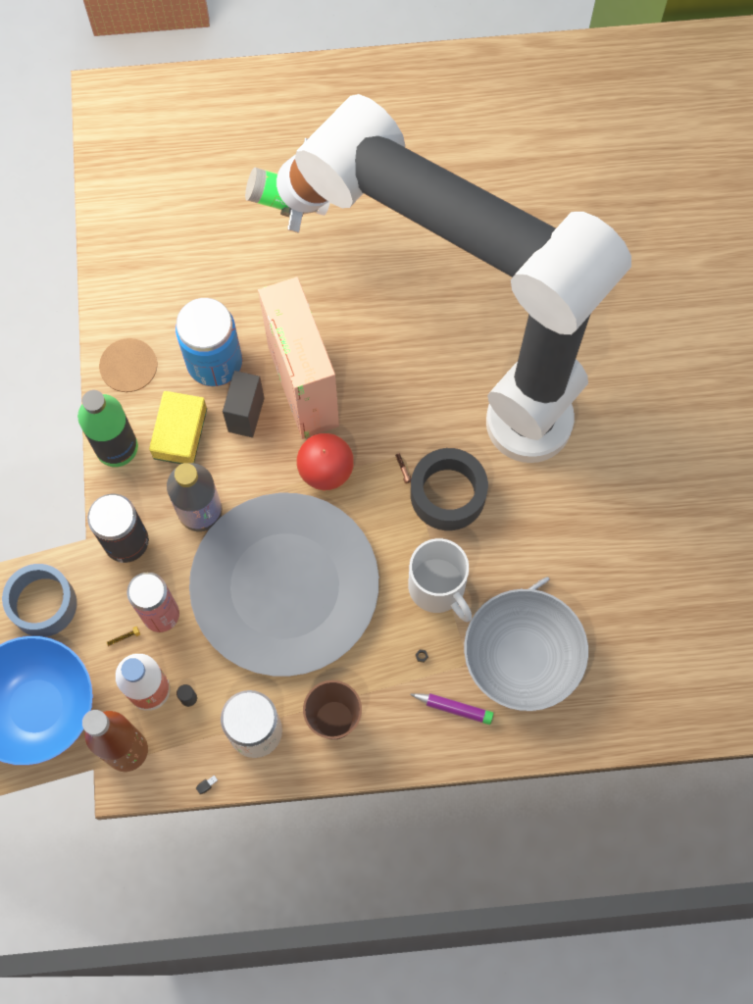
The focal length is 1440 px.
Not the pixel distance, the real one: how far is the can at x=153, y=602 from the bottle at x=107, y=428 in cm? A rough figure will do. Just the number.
26
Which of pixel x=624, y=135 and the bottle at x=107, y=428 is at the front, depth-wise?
bottle at x=107, y=428
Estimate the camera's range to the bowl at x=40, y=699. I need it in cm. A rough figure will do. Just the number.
199
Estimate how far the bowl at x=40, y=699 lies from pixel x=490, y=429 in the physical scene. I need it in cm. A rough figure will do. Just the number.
74
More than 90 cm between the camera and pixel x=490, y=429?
yes
